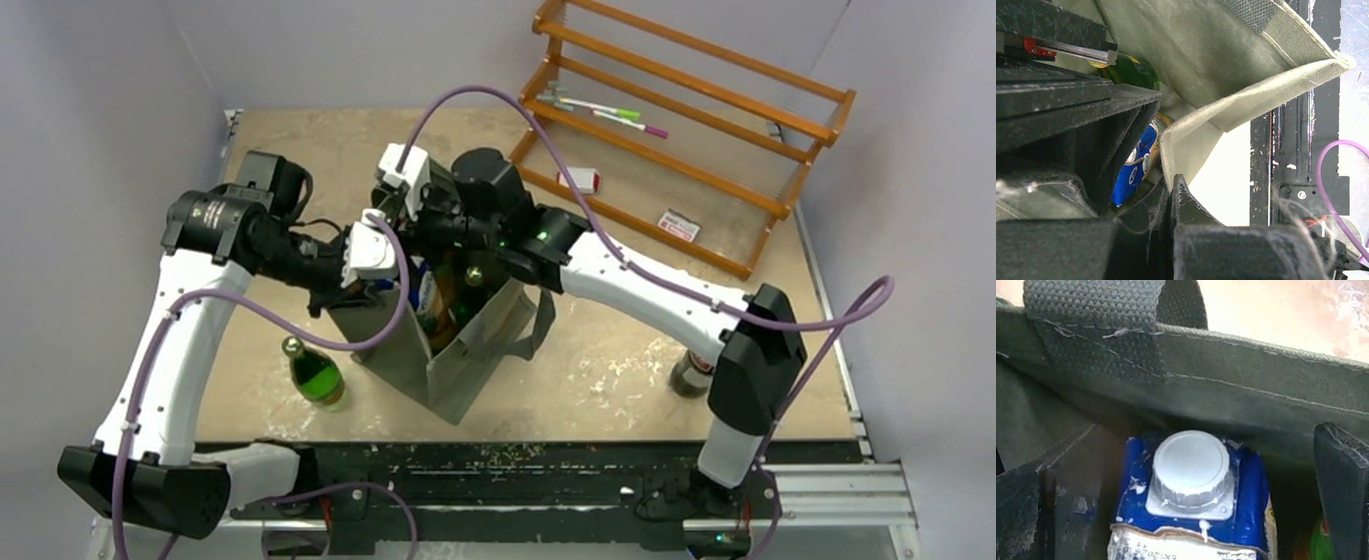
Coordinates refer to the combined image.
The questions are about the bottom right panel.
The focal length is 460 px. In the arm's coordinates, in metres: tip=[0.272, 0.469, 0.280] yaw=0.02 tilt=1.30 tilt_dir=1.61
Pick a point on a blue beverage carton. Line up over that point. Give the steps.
Blue beverage carton: pixel (1192, 540)
Where the gripper would land: (1212, 452)
Gap right in the image ≈ -0.007 m
Gap up in the image ≈ -0.032 m
Image right, in the arm's axes = (cos(yaw), sin(yaw)) = (cos(0.02), sin(0.02)) = (1.000, 0.020)
Image up, in the arm's axes = (-sin(yaw), cos(yaw)) = (-0.020, 1.000)
Move = gap right × image right + gap up × image up = -0.007 × (1.000, 0.020) + (-0.032) × (-0.020, 1.000) = (-0.006, -0.032) m
New position = tip + move = (0.272, 0.469) + (-0.006, -0.032) = (0.266, 0.437) m
Distance to move = √((-0.006)² + (-0.032)²) = 0.033 m
Lined up to begin with (within 0.02 m)? 0.033 ≥ 0.02, so no
